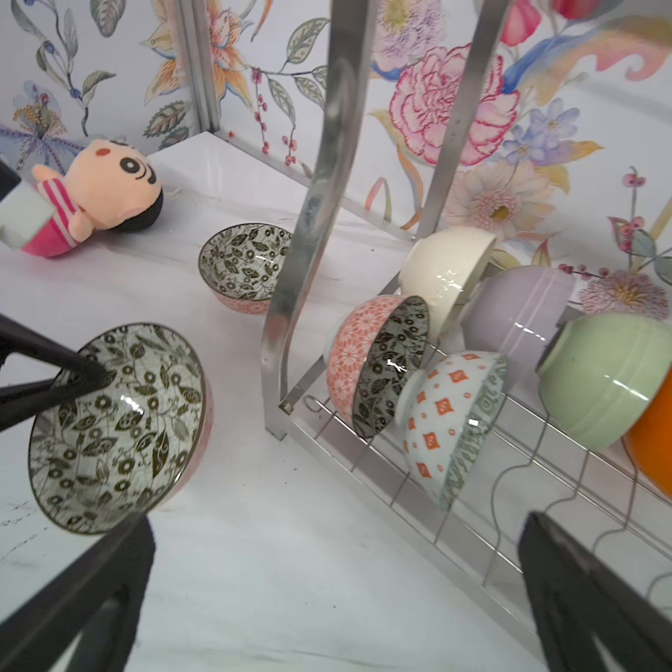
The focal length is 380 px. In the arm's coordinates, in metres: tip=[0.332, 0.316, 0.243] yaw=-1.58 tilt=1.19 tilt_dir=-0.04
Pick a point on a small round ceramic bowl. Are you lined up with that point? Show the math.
Small round ceramic bowl: pixel (117, 430)
Spot straight below the gripper: (299, 622)
Offset right in the picture ≈ -0.142 m
Offset up in the picture ≈ 0.101 m
Picture right, in the arm's axes = (cos(yaw), sin(yaw)) = (cos(-1.58), sin(-1.58)) = (-0.009, -1.000)
Picture up, in the arm's axes = (-sin(yaw), cos(yaw)) = (1.000, -0.009)
Move = offset right · picture right + offset up · picture up = -0.142 · (-0.009, -1.000) + 0.101 · (1.000, -0.009) = (0.102, 0.141) m
New position = tip + move = (0.332, 0.316) + (0.102, 0.141) = (0.434, 0.457) m
Distance to move = √(0.102² + 0.141²) = 0.174 m
Lined up (within 0.02 m)? 0.174 ≥ 0.02, so no
